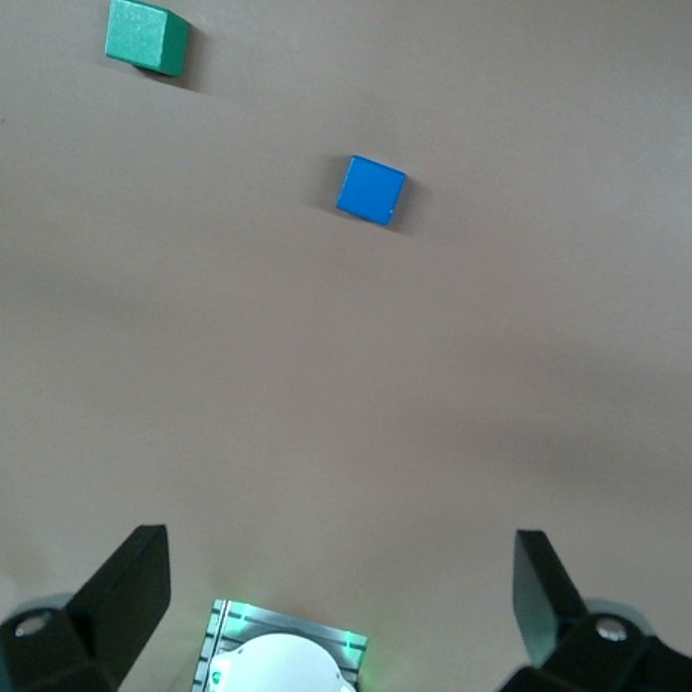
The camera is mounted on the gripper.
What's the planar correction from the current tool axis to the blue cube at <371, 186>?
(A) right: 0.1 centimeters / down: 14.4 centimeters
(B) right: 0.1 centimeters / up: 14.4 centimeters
(B)
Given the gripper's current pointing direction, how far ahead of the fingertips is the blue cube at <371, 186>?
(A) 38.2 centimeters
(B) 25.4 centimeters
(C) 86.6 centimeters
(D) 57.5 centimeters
(A)
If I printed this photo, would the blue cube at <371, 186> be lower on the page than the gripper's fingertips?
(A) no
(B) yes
(A)
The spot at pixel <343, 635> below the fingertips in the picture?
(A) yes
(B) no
(A)
